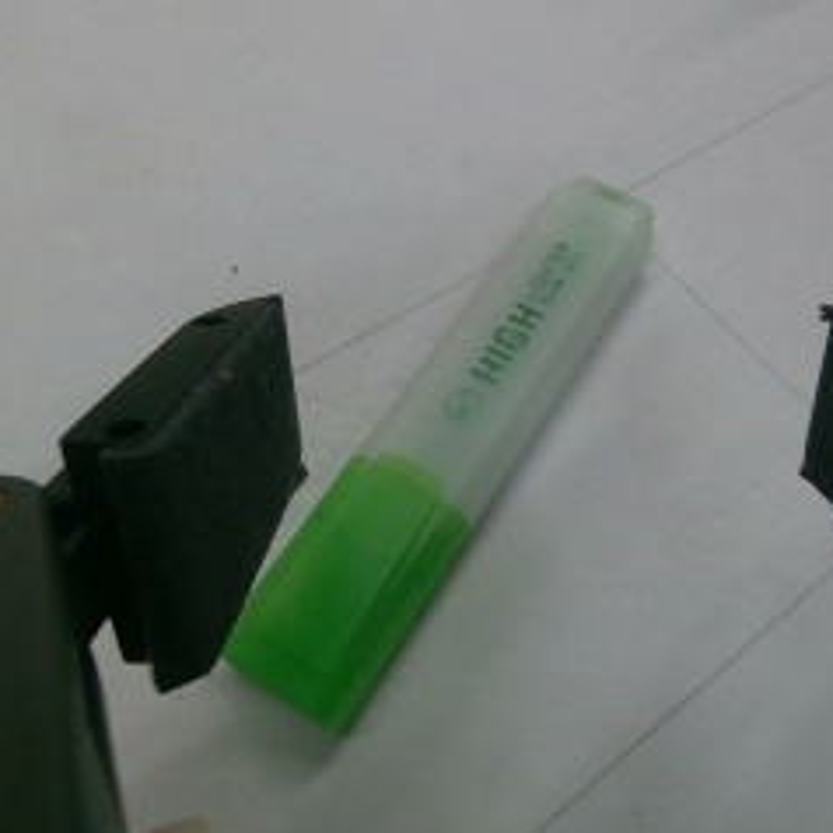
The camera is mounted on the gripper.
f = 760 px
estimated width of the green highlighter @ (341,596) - 2.3 cm
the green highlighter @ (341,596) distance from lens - 12.1 cm
